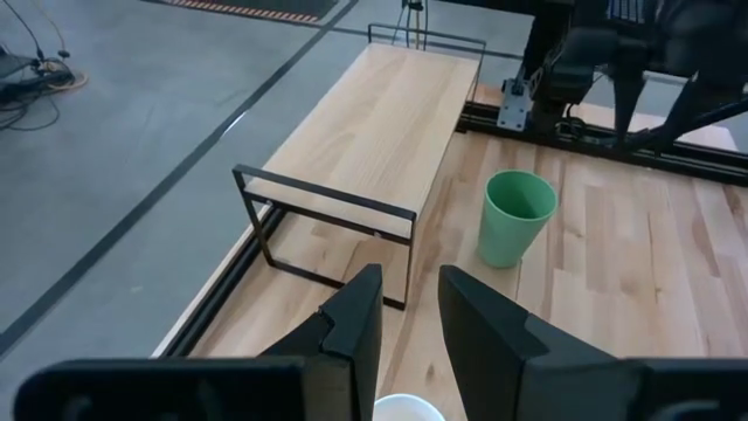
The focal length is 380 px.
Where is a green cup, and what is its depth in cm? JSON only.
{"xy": [514, 219], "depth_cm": 44.1}
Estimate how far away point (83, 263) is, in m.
1.555
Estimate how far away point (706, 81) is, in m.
0.313
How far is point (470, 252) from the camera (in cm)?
55.3
